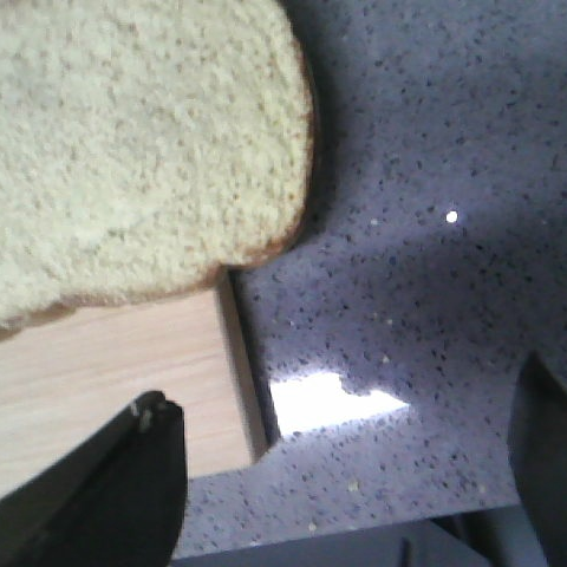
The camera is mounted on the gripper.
If you use the wooden cutting board at pixel column 37, row 390 as a reference, is the bread slice at pixel column 135, row 132 on the left or the right in the photo? Format: JSON
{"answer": "right"}

The gripper should line up with the bread slice at pixel column 135, row 132. Does that mean moving down or up in the image? Format: JSON
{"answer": "up"}

Would advancing the gripper 20 cm along its pointing direction carry the fingertips beyond the point level with the bread slice at pixel column 135, row 132? Format: JSON
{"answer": true}

From the wooden cutting board at pixel column 37, row 390, which vertical direction in the image leads to the bread slice at pixel column 135, row 132? Say up or down. Format: JSON
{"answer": "up"}

